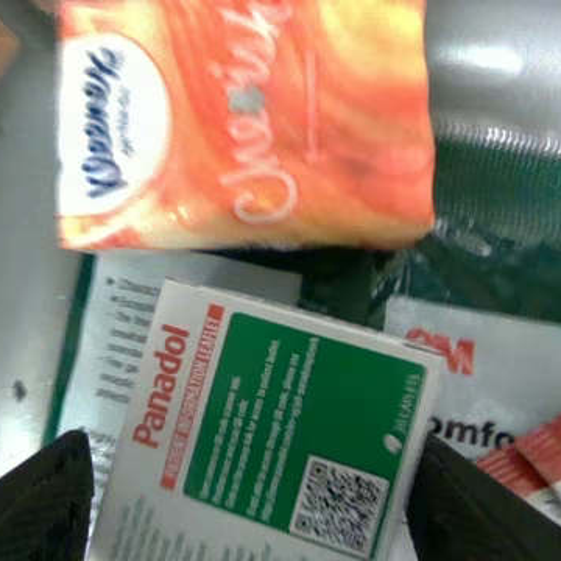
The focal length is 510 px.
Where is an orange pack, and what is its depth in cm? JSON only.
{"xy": [248, 139], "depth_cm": 9.4}
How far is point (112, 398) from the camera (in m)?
0.117
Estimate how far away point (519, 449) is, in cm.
10.0
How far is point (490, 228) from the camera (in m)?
0.116
